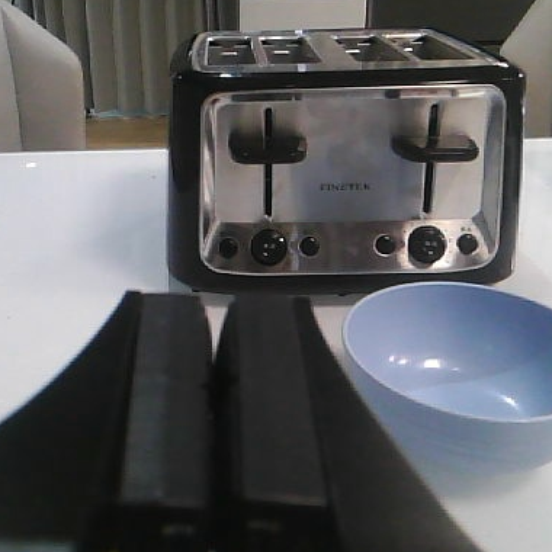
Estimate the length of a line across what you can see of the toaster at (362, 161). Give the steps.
Physical size: about 24.8 cm
Edge pixels: (170, 161), (520, 161)
Size in the image = 520 - 170 = 350 px
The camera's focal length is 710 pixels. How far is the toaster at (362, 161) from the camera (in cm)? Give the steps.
Distance from the camera = focal length * physical size / size in the image = 710 * 24.8 / 350 = 50.3 cm
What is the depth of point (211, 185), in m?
0.509
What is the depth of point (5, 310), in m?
0.537
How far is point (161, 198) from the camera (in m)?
0.759
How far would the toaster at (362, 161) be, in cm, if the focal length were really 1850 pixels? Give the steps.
Distance from the camera = focal length * physical size / size in the image = 1850 * 24.8 / 350 = 131.1 cm
